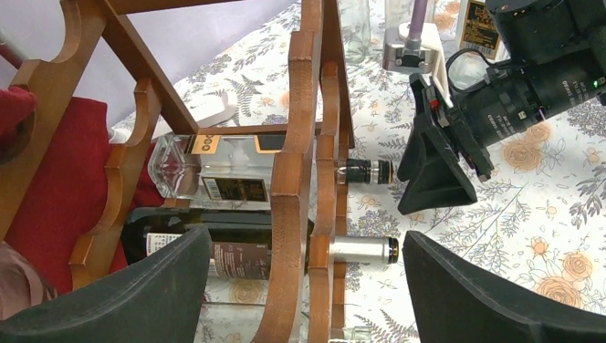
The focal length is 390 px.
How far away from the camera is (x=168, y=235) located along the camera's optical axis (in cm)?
39.9

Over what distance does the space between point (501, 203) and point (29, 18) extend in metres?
0.597

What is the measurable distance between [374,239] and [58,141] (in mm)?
303

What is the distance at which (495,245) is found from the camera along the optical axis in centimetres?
41.6

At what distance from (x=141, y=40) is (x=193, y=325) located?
357 mm

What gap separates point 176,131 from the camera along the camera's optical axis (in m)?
0.513

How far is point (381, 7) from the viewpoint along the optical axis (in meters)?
0.662

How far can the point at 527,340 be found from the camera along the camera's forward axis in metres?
0.064

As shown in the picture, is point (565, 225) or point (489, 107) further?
point (565, 225)

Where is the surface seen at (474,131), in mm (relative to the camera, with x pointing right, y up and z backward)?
(147, 34, -334)

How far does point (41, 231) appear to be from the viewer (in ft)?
1.011

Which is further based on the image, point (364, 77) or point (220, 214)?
point (364, 77)

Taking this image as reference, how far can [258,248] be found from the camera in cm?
39.6

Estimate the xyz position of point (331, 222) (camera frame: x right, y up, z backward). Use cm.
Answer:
(2.4, -4.3, -32.6)

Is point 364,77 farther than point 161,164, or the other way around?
point 364,77

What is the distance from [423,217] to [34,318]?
1.399 ft

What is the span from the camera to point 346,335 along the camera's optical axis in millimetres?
395

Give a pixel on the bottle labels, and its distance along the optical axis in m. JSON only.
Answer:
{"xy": [235, 188], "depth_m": 0.454}
